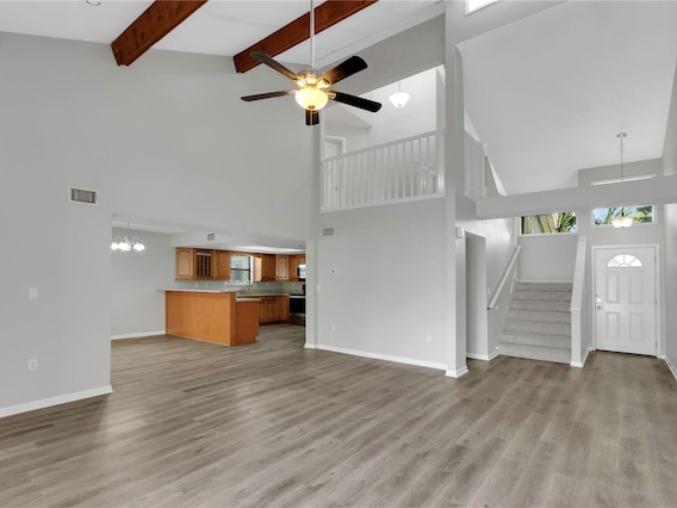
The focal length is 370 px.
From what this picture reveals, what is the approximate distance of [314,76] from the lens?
313 cm

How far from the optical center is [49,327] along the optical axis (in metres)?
3.91

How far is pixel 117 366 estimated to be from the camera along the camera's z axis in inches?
219

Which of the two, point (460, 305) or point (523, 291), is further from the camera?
point (523, 291)

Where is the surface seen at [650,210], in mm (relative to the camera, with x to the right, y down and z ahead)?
(5613, -780, 6518)

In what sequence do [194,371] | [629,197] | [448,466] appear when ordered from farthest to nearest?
1. [194,371]
2. [629,197]
3. [448,466]

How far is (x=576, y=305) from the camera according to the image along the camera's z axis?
18.2 feet

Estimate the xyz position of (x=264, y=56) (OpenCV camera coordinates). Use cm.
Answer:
(-58, -153, 287)

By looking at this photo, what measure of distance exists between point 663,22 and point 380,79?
3.77 meters

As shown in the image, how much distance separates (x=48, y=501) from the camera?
2.27m

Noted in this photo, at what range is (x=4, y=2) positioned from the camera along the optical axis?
3293 mm

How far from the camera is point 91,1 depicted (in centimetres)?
348

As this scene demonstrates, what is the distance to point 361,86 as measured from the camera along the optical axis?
22.0 ft

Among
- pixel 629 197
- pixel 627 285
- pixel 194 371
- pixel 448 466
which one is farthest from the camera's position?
pixel 627 285

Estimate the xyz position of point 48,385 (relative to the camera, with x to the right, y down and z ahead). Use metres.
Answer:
(-3.02, 1.37, 3.90)

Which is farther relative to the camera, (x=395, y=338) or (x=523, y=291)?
(x=523, y=291)

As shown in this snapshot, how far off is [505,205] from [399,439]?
3.67 metres

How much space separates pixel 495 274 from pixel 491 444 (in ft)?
13.3

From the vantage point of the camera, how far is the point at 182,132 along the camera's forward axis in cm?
498

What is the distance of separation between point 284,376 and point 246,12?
15.0 ft

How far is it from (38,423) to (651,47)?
25.2 ft

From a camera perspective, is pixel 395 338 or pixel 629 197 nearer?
pixel 629 197

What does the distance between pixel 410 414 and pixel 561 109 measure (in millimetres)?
4962
